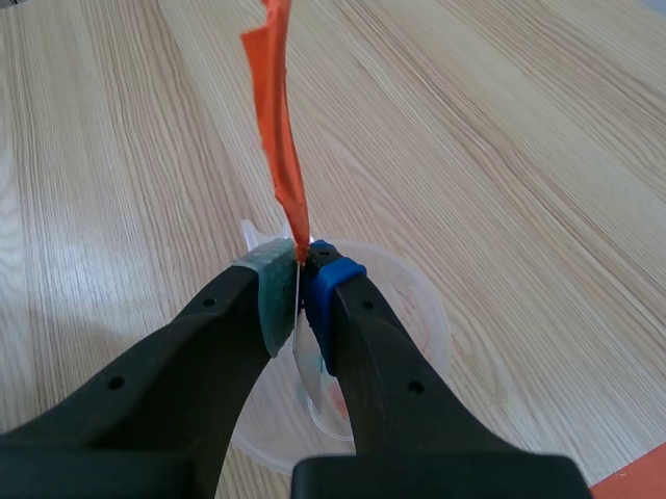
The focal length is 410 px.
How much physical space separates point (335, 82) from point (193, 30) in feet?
0.576

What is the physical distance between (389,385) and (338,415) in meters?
0.176

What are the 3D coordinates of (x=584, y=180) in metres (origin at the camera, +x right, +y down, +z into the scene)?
(0.173, -0.047, 0.285)

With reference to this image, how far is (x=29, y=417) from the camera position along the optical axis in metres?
0.244

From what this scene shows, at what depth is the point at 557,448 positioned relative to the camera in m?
0.209

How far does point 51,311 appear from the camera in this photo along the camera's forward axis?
0.278 metres

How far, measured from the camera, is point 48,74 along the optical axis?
1.327 feet

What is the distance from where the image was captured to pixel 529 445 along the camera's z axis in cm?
21.2

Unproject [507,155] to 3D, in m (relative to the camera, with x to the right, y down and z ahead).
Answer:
(0.125, -0.069, 0.302)

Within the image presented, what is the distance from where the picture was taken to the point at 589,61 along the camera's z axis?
1.113 feet

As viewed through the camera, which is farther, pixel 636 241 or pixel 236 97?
pixel 236 97

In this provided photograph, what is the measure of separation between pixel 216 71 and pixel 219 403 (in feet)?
1.201

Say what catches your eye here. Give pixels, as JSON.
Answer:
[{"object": "plate", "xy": [303, 335]}]

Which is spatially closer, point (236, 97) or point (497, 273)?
point (497, 273)

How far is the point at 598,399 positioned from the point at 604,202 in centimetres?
13.3

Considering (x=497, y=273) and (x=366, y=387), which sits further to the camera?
(x=497, y=273)

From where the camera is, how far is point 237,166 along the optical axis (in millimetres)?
322

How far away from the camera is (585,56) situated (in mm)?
343
